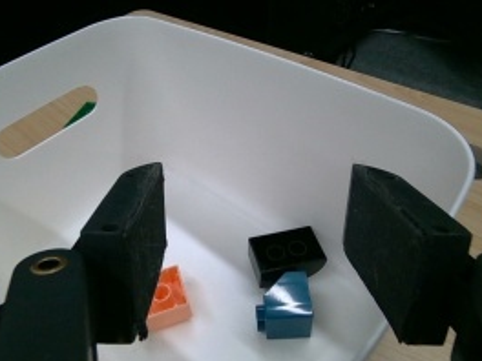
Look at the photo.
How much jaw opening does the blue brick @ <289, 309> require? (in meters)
0.028 m
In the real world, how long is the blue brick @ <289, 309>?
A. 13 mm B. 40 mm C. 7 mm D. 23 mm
B.
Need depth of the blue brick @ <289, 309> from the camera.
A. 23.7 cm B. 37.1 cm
A.
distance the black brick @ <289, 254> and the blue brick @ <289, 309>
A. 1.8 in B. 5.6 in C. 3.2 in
A.
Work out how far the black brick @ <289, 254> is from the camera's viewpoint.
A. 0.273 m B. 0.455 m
A.
